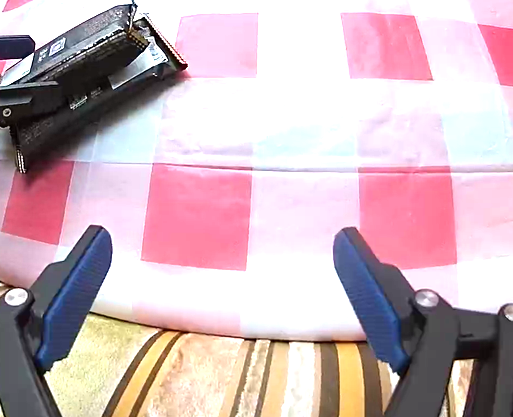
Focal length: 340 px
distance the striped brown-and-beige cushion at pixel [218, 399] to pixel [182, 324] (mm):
51
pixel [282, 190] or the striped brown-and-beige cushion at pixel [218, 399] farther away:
pixel [282, 190]
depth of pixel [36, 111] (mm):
160
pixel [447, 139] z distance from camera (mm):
169
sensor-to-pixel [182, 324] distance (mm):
160
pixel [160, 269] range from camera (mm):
168
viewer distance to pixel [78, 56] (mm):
168
